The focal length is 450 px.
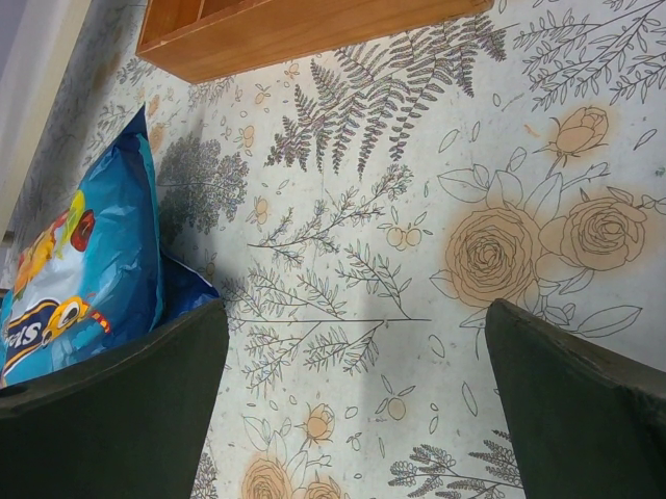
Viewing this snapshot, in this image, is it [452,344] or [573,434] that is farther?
[452,344]

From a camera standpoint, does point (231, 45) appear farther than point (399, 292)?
Yes

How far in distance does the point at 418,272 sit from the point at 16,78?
56.6 cm

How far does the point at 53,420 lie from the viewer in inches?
2.66

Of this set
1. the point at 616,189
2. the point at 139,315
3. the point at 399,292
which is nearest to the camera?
the point at 616,189

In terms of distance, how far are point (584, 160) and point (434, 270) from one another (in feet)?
0.236

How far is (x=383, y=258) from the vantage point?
0.213 metres

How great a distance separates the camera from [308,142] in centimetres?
26.4

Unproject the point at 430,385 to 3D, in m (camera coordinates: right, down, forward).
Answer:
(0.041, 0.056, 0.184)

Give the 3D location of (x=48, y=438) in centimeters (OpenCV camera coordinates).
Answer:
(-4.1, 2.7, 6.6)

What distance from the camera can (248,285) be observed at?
0.278 m

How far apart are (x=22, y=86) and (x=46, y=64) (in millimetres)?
79

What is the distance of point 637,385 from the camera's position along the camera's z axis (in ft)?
0.237

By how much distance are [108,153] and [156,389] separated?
0.249 meters

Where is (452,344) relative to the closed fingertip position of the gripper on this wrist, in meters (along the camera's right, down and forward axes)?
(0.041, 0.019, 0.032)

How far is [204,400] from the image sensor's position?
0.128 metres

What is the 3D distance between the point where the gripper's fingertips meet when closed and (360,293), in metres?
0.069

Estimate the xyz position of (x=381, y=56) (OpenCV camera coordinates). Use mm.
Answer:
(26, -102, 238)

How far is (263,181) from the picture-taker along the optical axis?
28.7 cm

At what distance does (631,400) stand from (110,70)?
58.6cm

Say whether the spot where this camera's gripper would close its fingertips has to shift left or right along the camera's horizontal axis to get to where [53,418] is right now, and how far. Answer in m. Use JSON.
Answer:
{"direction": "left", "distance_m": 0.049}

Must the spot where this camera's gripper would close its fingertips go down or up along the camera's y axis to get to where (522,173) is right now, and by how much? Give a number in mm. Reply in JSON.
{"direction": "up", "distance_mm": 50}

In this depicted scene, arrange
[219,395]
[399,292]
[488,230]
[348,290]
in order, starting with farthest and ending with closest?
1. [219,395]
2. [348,290]
3. [399,292]
4. [488,230]

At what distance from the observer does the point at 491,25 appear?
0.196 meters

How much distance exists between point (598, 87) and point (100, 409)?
182 mm

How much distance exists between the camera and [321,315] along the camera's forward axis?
23.3 centimetres

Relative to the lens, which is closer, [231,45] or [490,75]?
[490,75]
